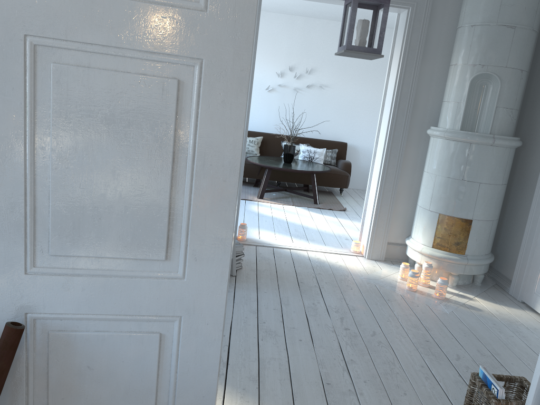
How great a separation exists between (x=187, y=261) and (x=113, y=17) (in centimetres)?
66

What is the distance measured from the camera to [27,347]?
1.30 metres

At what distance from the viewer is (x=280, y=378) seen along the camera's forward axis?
2.46m

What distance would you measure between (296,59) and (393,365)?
633 centimetres

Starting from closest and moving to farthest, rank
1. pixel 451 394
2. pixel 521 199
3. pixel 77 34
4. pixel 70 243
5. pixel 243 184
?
1. pixel 77 34
2. pixel 70 243
3. pixel 451 394
4. pixel 521 199
5. pixel 243 184

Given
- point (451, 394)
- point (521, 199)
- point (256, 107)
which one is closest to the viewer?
point (451, 394)

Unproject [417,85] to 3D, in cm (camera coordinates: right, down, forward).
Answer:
(135, -115, 428)

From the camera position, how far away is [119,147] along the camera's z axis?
121 centimetres

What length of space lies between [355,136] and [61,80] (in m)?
7.54

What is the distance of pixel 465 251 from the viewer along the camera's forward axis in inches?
158

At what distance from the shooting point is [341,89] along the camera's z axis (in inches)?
320

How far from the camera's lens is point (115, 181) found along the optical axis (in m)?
1.23

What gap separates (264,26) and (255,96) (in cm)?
116

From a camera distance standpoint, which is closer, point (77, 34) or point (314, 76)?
point (77, 34)

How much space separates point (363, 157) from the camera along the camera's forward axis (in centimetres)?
844

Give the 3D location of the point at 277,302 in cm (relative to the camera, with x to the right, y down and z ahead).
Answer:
(5, 66, 336)

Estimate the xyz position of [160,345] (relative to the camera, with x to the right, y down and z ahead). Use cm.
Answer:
(-32, 40, 138)

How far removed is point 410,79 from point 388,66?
1.19 feet

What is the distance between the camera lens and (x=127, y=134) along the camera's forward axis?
1.20 metres

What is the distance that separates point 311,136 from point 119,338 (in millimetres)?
7274

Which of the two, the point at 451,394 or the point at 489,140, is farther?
the point at 489,140

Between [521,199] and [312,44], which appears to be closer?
[521,199]

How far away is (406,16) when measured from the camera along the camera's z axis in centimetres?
413
